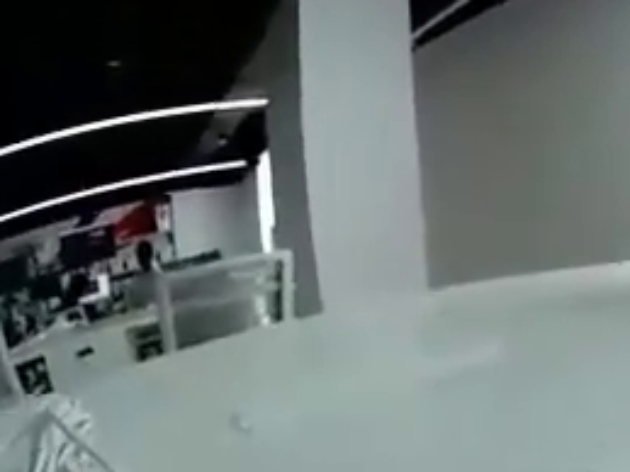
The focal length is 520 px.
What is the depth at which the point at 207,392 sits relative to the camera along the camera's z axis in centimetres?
54.0

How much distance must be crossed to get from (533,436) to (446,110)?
3565 millimetres

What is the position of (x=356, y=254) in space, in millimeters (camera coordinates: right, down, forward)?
(231, 104, 2866)

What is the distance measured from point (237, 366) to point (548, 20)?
2.910 meters

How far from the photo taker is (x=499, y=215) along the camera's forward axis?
317.2 cm

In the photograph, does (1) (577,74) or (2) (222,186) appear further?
(2) (222,186)

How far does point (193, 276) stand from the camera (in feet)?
5.002

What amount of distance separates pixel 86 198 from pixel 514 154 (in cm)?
428.6

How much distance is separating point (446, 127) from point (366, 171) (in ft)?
3.331

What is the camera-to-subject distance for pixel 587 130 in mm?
2519

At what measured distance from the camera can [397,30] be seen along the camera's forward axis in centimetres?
300.8

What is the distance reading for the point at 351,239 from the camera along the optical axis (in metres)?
2.861

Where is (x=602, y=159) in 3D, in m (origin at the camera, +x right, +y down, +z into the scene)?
(1.463, -0.483, 2.438)

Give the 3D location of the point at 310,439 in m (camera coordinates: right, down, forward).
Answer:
(-0.008, 0.138, 0.341)

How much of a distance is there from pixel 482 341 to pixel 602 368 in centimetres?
17.8

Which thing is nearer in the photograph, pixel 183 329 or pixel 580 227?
pixel 183 329

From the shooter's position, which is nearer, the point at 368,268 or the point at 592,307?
the point at 592,307

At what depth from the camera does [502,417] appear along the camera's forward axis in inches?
12.44

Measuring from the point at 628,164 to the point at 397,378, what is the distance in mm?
2421

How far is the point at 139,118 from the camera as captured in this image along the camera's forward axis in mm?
4692

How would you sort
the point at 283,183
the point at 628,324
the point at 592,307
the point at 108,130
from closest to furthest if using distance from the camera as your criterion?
the point at 628,324, the point at 592,307, the point at 283,183, the point at 108,130

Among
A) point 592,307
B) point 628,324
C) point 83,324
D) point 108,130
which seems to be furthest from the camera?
point 108,130

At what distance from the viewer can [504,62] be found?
306.7 cm
